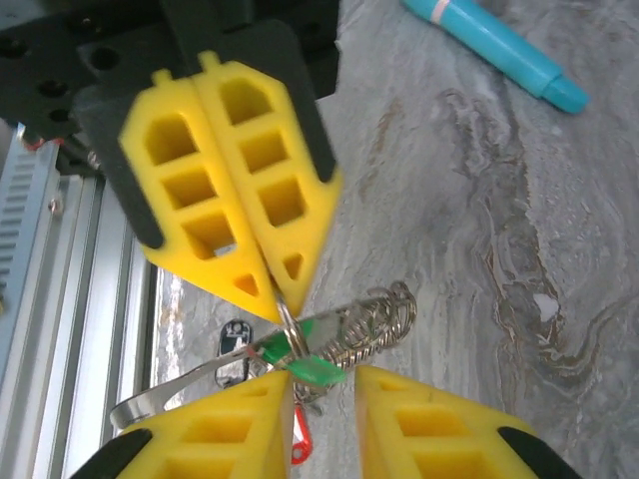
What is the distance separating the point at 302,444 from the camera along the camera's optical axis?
24.8 centimetres

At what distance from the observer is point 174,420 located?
6.8 cm

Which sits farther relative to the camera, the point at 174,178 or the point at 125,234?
the point at 125,234

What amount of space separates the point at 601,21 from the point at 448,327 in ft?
1.358

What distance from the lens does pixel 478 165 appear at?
34.9 centimetres

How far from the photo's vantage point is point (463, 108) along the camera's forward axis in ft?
1.239

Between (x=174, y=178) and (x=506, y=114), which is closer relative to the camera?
(x=174, y=178)

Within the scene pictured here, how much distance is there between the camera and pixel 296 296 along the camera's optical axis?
0.321 ft

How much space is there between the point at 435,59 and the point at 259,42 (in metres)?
0.372

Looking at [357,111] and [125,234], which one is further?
[357,111]

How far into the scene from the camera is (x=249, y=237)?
0.094 meters

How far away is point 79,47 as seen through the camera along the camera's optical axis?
0.298 ft

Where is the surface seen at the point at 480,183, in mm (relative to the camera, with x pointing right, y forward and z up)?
(140, 341, 50)

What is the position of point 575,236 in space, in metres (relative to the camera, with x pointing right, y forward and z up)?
(0.211, 0.321, 0.003)

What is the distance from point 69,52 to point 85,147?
0.274 metres

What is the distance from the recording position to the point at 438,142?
1.178ft

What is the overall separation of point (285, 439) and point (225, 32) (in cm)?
9.0
